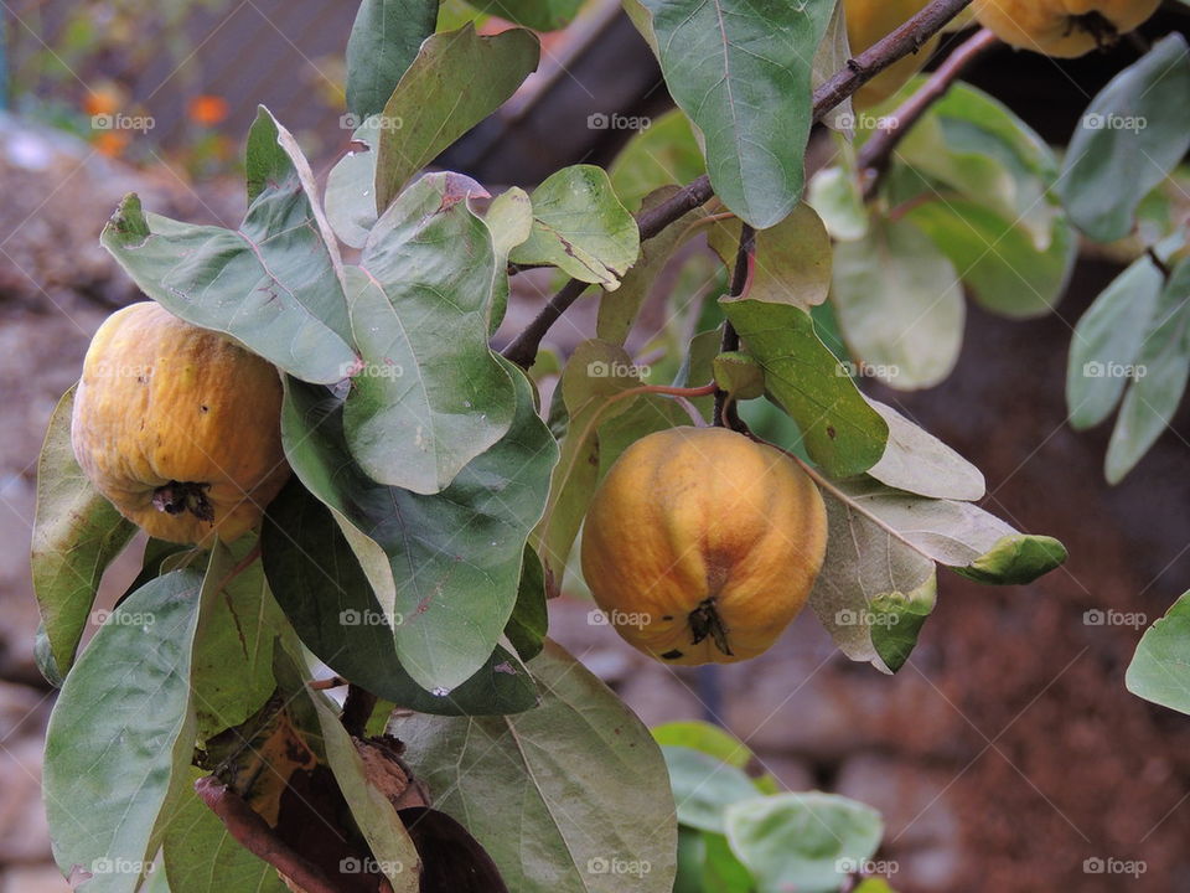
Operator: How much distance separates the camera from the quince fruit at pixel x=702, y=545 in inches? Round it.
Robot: 24
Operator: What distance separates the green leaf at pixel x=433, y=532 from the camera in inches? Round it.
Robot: 22
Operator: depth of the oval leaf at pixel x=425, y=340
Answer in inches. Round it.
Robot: 21
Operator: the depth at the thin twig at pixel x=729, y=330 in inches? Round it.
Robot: 26
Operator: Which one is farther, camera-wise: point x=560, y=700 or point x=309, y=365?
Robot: point x=560, y=700
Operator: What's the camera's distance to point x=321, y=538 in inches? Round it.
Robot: 23
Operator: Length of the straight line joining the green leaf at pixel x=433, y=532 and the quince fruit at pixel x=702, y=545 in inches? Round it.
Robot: 4
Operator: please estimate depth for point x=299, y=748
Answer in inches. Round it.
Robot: 25
